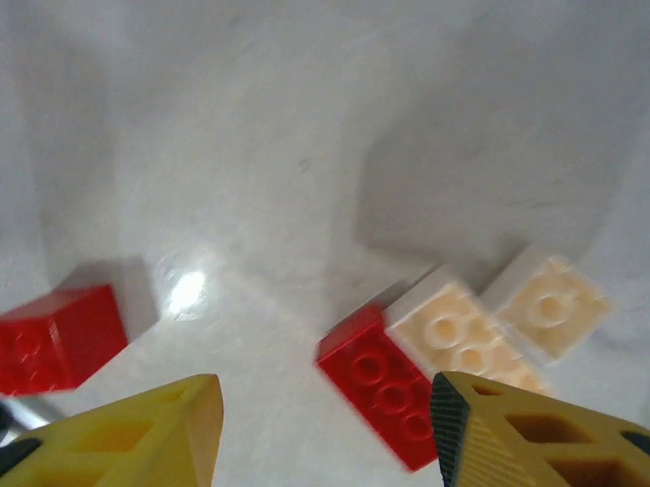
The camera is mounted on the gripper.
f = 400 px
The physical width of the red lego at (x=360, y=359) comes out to 30 millimeters.
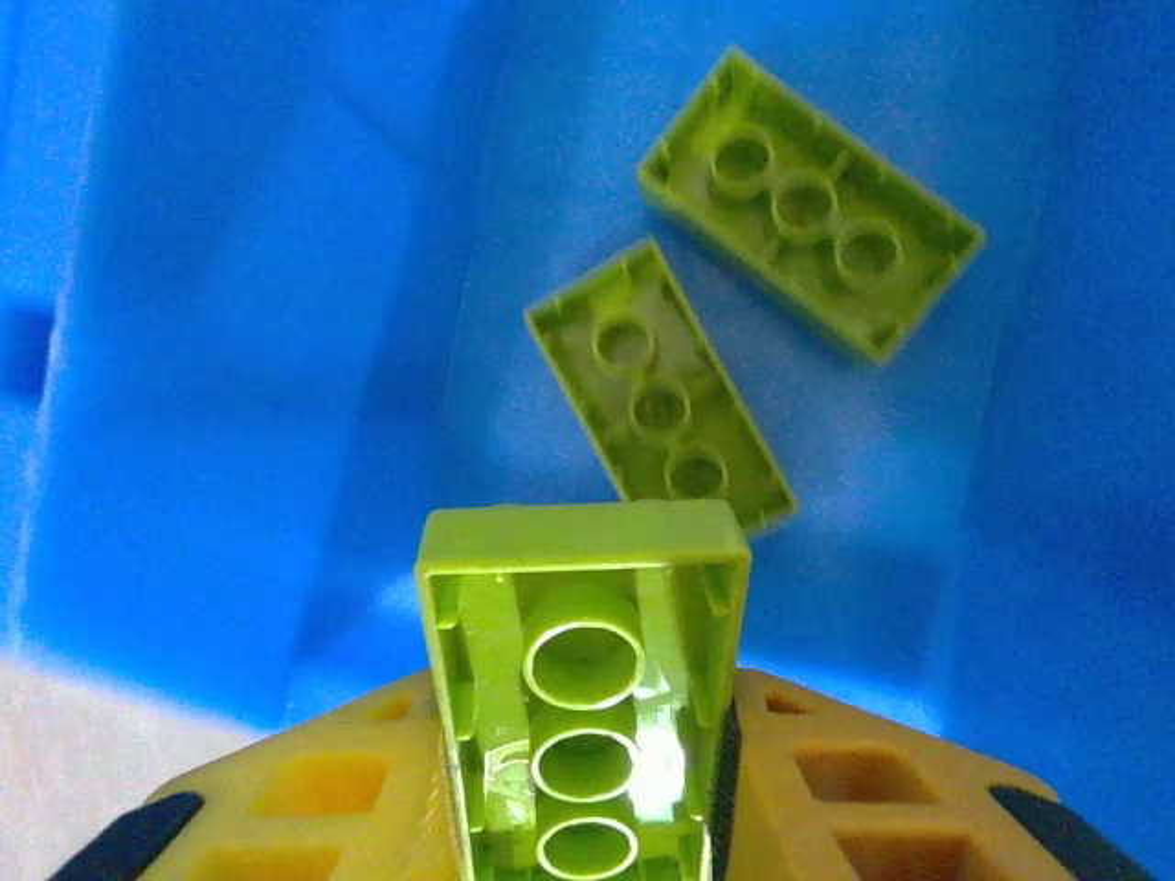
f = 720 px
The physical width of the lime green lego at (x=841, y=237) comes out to 33 millimeters.
